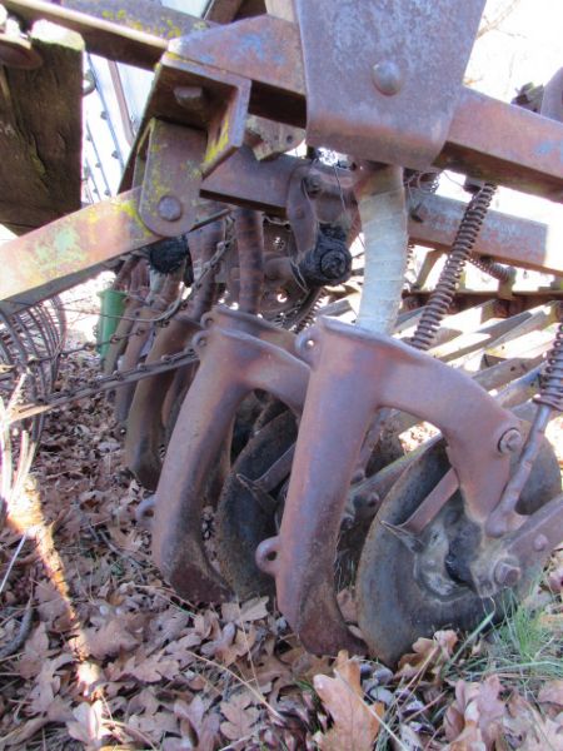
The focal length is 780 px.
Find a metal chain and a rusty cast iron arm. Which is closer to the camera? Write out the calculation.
Metal chain: pixel (103, 384), depth ≈ 136.2 cm
Rusty cast iron arm: pixel (338, 459), depth ≈ 91.0 cm
Depths: 91.0 < 136.2
Closer to the camera: rusty cast iron arm
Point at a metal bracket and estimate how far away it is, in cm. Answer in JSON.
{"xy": [172, 178], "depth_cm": 93.3}
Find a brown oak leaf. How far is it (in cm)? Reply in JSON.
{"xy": [347, 709], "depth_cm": 90.9}
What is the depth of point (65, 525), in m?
1.475
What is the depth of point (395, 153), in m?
0.868
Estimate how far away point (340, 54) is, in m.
0.821
